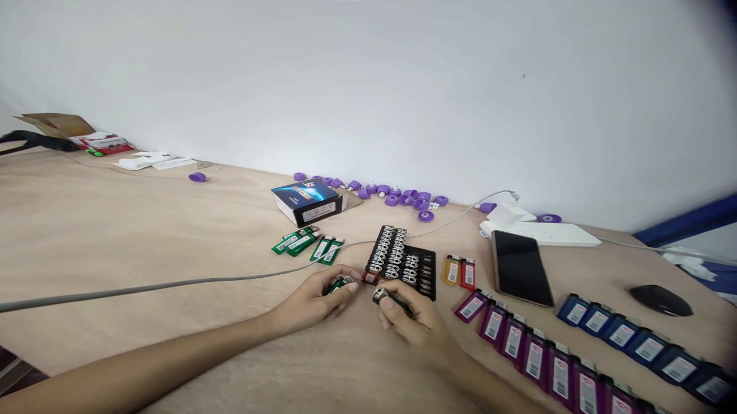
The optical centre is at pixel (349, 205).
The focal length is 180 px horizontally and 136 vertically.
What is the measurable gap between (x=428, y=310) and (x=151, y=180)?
87.0cm

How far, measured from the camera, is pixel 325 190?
426 millimetres

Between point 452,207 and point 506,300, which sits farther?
point 452,207

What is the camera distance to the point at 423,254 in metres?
0.36

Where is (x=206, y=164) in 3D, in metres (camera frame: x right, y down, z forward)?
(-0.567, -0.214, 0.708)

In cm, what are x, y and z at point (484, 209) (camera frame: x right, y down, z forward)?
(37.9, 1.6, 49.6)

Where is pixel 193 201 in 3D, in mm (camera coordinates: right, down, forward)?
(-432, -15, 497)

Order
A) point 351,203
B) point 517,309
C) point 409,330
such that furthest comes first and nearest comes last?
point 351,203, point 517,309, point 409,330

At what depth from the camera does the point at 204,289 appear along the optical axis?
29.4 cm

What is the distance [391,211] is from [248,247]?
363mm

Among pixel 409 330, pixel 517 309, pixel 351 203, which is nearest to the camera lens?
pixel 409 330

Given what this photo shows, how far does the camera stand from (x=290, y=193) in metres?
0.41

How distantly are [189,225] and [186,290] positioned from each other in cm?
21.2

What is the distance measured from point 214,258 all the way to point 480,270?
51.7cm

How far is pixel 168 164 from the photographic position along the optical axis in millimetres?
682

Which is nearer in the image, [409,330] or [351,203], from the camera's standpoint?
[409,330]

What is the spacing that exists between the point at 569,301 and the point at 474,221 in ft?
0.77

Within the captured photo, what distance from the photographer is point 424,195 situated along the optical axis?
0.52 metres

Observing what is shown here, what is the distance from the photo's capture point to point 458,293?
11.88 inches

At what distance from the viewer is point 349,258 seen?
0.35 metres

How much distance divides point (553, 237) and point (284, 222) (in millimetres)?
618

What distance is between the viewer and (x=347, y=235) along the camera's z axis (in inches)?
15.82
